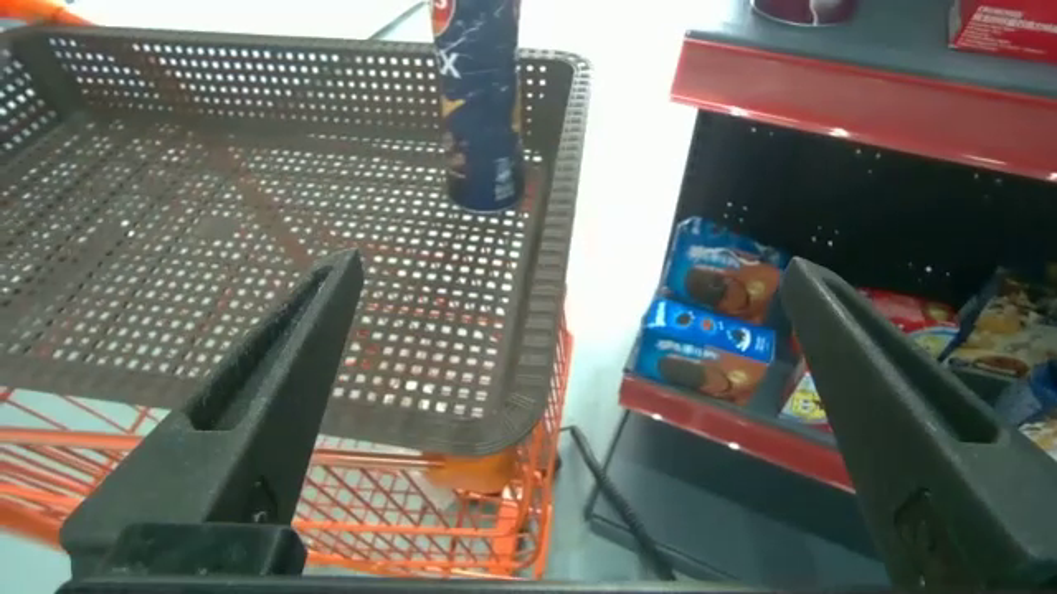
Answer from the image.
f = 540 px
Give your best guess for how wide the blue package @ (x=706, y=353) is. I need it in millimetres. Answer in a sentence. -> The real width of the blue package @ (x=706, y=353) is roughly 131mm.
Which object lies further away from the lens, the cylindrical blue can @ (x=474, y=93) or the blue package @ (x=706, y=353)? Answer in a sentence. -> Of the cylindrical blue can @ (x=474, y=93) and the blue package @ (x=706, y=353), the camera is farther from the blue package.
